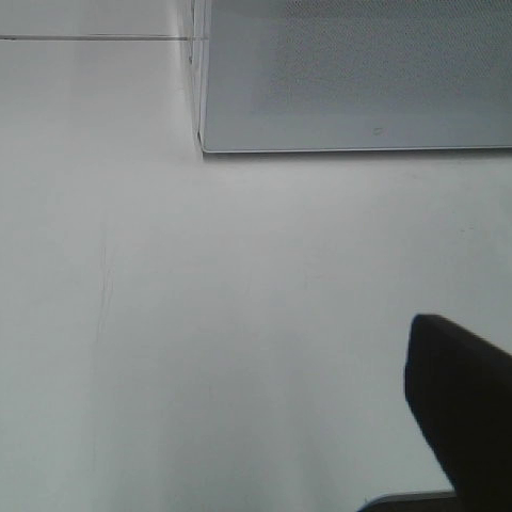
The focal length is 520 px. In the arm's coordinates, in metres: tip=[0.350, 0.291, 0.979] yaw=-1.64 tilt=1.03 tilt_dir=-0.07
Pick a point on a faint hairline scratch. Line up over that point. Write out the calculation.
Faint hairline scratch: pixel (106, 284)
Spot straight below the gripper: below the image
Error right in the image ≈ -0.070 m
Error up in the image ≈ 0.184 m
Image right, in the arm's axes = (cos(yaw), sin(yaw)) = (cos(-1.64), sin(-1.64)) = (-0.069, -0.998)
Image up, in the arm's axes = (-sin(yaw), cos(yaw)) = (0.998, -0.069)
Move = error right · image right + error up · image up = -0.070 · (-0.069, -0.998) + 0.184 · (0.998, -0.069) = (0.188, 0.057) m
Goal = tip + move = (0.350, 0.291) + (0.188, 0.057) = (0.538, 0.348) m
Length of the move = √(0.188² + 0.057²) = 0.196 m
Lined up to begin with (within 0.02 m)? 0.196 ≥ 0.02, so no
